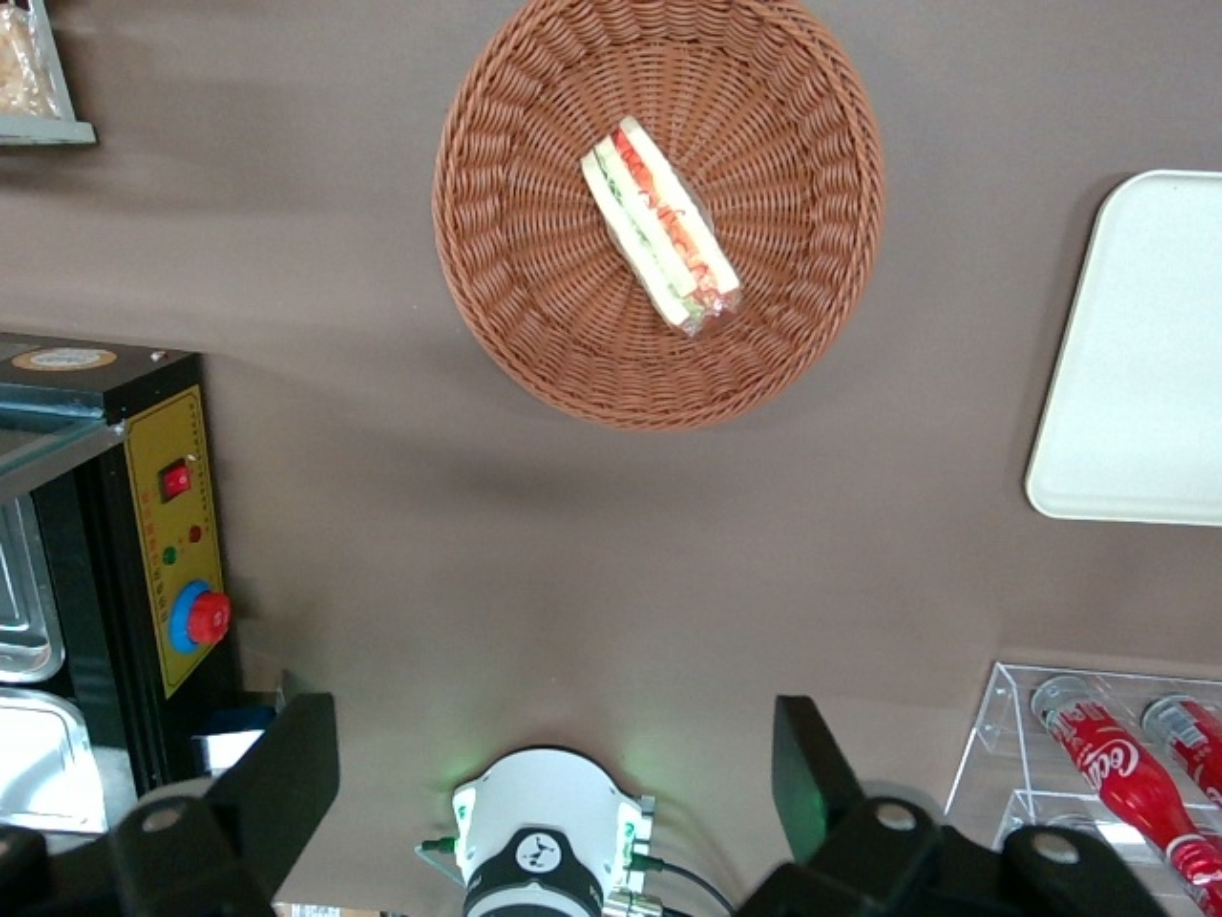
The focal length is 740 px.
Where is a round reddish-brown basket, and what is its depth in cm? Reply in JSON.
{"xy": [516, 306], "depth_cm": 53.6}
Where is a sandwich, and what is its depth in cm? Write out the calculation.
Pixel: (659, 228)
Opposite edges: (620, 249), (696, 204)
Apparent size = √((696 - 620)² + (249 - 204)²) = 88 px
Physical size ≈ 5.2 cm
Depth = focal length × physical size / apparent size = 740 × 5.2 / 88 = 43.7 cm
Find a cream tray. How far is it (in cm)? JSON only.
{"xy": [1146, 363], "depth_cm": 56.3}
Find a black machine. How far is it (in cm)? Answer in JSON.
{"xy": [163, 554], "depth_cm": 54.9}
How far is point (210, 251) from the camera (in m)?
0.553
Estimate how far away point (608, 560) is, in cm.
64.2
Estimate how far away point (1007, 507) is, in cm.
61.2
